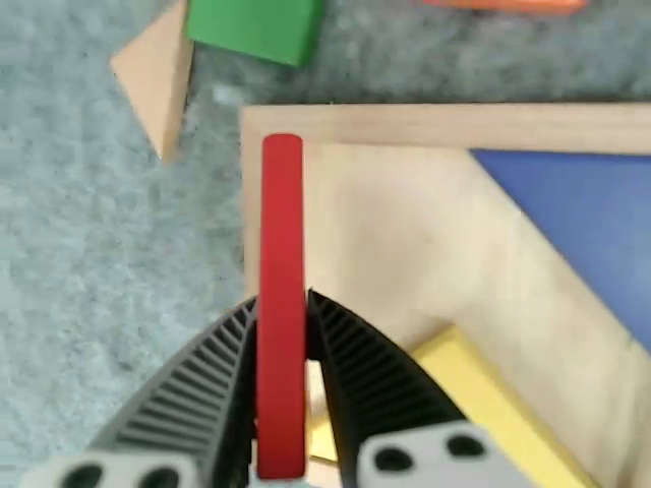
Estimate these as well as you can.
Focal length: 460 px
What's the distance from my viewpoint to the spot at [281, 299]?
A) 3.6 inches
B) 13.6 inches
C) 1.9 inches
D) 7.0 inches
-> A)
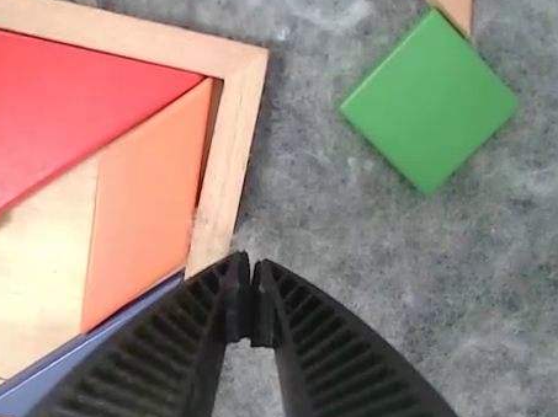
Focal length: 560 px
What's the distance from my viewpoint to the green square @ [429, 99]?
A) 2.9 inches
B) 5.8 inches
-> B)
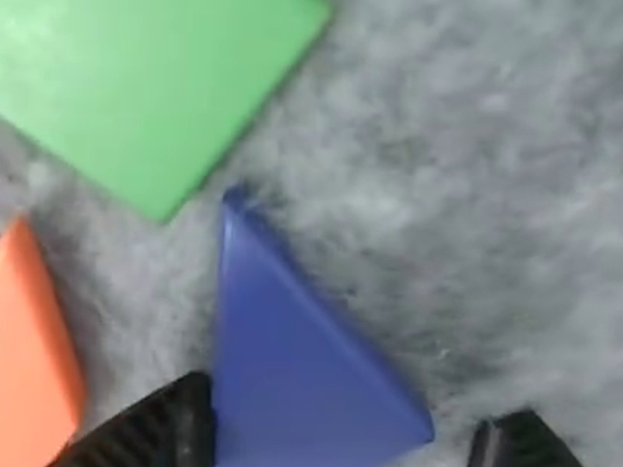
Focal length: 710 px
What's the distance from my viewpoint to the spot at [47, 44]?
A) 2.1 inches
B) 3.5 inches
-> B)
